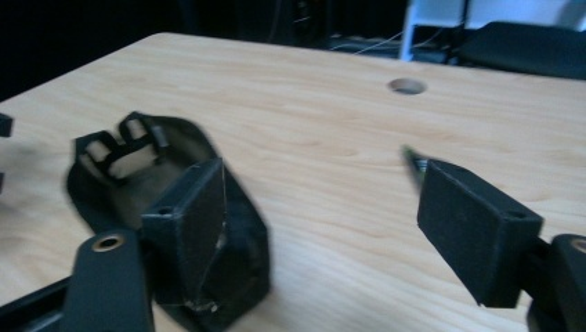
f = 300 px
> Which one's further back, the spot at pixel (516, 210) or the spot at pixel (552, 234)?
spot at pixel (552, 234)
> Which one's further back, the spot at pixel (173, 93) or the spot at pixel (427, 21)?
spot at pixel (427, 21)
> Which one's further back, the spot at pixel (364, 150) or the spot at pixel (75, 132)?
spot at pixel (75, 132)
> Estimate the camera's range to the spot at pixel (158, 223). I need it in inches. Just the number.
2.6
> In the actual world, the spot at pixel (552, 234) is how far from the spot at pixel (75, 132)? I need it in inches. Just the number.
19.9
